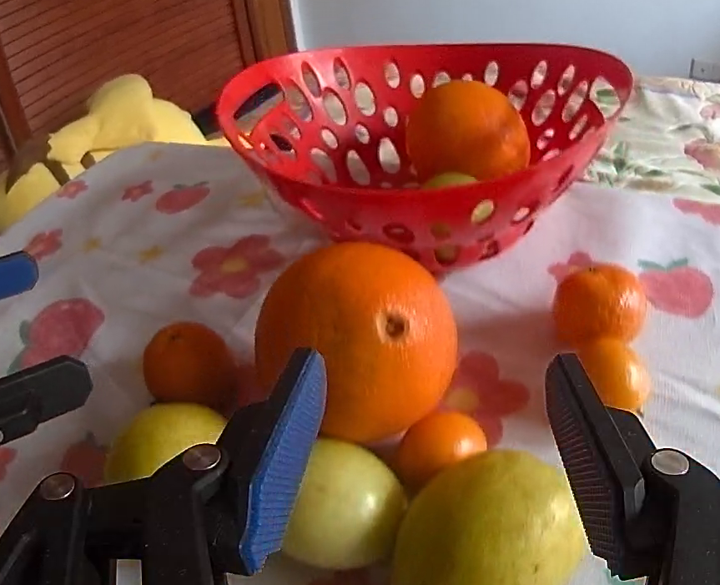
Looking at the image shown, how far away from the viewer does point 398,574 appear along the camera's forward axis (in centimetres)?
14.7

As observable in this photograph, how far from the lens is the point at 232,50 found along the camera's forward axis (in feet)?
3.917

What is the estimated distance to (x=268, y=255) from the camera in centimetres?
33.5

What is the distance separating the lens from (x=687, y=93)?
0.961 m

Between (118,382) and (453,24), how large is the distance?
6.678 feet

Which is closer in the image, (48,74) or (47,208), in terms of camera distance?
(47,208)

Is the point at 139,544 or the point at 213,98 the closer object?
the point at 139,544

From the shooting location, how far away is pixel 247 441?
9.1 cm

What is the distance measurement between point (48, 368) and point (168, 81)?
3.533 ft

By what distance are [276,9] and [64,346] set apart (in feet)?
7.125

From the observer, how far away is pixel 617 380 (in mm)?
187

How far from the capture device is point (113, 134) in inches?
26.84

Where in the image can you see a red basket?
[300,163]

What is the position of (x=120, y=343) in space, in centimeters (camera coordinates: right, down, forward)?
(-14.5, 3.4, 28.7)

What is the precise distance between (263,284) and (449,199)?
14.7cm

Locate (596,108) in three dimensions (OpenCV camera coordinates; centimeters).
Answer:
(14.2, -11.1, 27.4)

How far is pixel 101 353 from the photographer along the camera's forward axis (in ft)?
0.926

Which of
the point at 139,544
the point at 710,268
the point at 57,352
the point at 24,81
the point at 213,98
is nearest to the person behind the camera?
the point at 139,544
